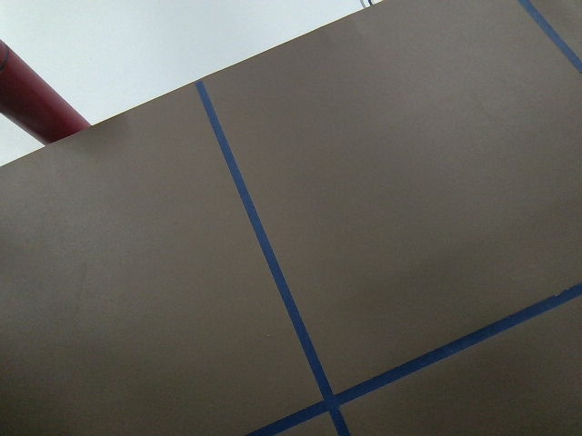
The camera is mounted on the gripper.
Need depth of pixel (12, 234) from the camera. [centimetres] Approximately 48.7 cm.
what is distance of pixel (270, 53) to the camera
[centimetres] Approximately 52.7 cm.
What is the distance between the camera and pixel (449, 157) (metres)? Approximately 0.455 m.
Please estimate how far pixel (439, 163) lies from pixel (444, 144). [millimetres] Approximately 23 mm.
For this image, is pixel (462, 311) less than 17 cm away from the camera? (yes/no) No.
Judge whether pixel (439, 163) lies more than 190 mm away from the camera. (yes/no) Yes.
